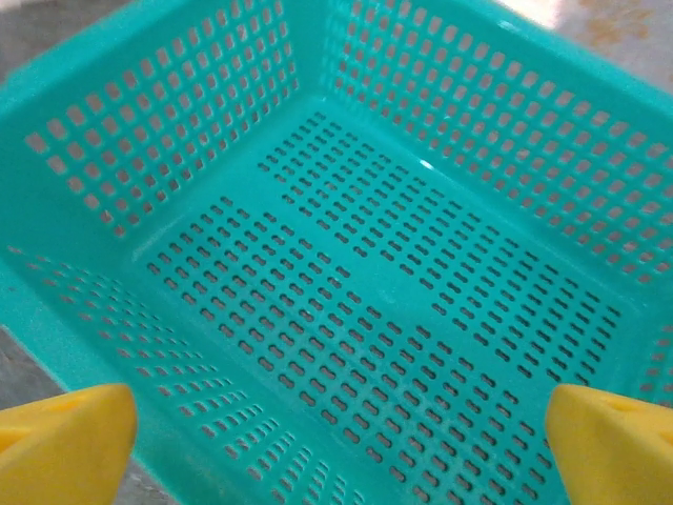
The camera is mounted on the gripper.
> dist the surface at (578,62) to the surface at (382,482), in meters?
0.235 m.
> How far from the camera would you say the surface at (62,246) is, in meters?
0.201 m.
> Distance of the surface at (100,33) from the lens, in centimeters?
18.8 cm.
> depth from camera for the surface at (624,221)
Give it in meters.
0.237 m.
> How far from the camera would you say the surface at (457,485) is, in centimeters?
21.5 cm.
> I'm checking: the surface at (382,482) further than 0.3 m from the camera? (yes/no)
No.
